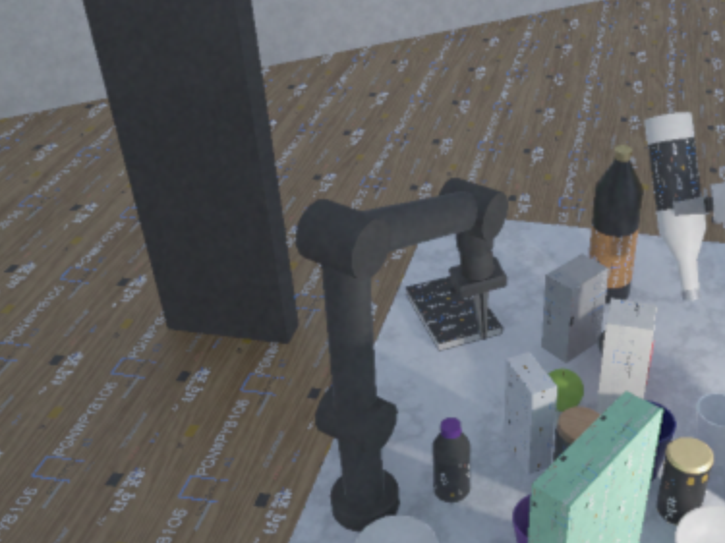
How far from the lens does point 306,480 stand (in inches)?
90.58

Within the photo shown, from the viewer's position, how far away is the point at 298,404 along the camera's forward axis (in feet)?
8.277

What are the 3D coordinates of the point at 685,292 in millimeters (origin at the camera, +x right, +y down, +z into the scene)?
(522, 36, 1386)

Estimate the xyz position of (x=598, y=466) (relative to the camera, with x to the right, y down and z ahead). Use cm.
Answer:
(25.5, 21.3, 94.2)

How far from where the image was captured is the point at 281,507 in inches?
88.16

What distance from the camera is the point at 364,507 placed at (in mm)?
1278

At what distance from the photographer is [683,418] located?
55.09 inches

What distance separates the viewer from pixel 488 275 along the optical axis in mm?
1359

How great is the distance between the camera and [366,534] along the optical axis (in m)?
1.251

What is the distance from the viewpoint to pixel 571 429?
120.5cm

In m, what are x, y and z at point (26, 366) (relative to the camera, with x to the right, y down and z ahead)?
(-0.929, 0.270, 2.750)

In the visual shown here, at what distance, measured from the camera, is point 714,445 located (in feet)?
4.189
